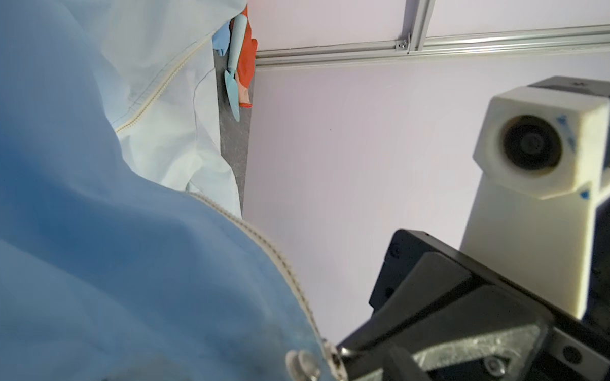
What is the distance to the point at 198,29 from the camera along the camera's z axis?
1.158 feet

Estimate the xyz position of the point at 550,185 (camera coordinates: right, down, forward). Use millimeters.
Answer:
(79, -2, 117)

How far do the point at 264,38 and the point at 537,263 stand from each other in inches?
31.90

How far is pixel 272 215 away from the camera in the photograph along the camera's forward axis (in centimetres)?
81.6

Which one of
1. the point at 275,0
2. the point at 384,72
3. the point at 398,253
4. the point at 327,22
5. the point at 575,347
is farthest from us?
the point at 384,72

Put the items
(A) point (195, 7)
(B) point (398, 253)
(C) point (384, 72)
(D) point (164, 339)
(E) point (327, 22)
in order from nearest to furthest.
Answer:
(D) point (164, 339), (B) point (398, 253), (A) point (195, 7), (E) point (327, 22), (C) point (384, 72)

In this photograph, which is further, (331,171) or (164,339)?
(331,171)

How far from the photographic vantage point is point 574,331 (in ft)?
0.395

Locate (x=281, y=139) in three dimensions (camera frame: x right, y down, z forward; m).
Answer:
(-0.061, -0.121, 0.844)

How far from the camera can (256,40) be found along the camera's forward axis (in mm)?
781

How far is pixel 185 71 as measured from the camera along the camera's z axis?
1.403 feet

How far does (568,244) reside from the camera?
0.123 meters

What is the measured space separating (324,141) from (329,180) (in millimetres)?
91

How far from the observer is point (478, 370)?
118 mm

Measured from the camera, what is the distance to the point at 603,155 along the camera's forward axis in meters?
0.116

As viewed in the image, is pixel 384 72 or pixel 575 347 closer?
pixel 575 347

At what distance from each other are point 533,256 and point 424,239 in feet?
0.144

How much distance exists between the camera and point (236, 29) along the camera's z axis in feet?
2.116

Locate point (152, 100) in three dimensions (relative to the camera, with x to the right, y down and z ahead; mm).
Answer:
(-165, -91, 355)

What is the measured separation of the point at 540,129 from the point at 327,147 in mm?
712

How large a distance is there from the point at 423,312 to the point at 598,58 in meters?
0.911

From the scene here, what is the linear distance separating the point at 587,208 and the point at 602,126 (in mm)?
25
